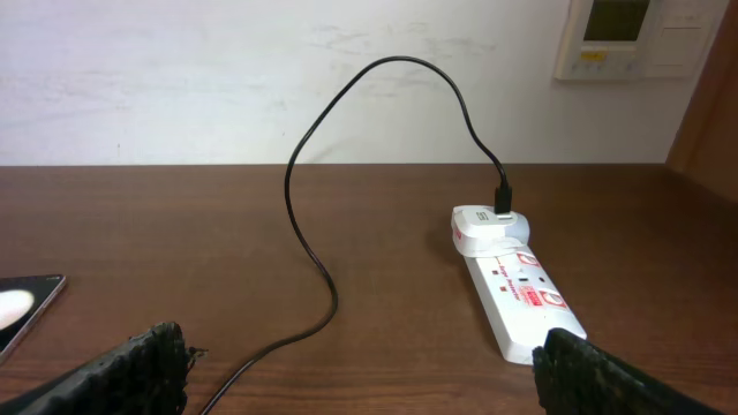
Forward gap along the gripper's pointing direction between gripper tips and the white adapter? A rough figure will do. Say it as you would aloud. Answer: Twenty-four centimetres
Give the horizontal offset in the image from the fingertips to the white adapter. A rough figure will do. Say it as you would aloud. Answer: Right by eleven centimetres
